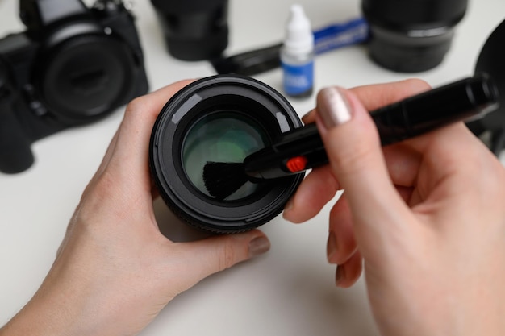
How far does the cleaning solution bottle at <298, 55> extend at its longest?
5.7 cm.
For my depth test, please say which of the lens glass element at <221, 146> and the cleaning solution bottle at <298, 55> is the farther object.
The cleaning solution bottle.
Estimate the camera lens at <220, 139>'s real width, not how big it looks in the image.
7.5 cm.
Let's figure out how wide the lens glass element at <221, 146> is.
4.5 cm.
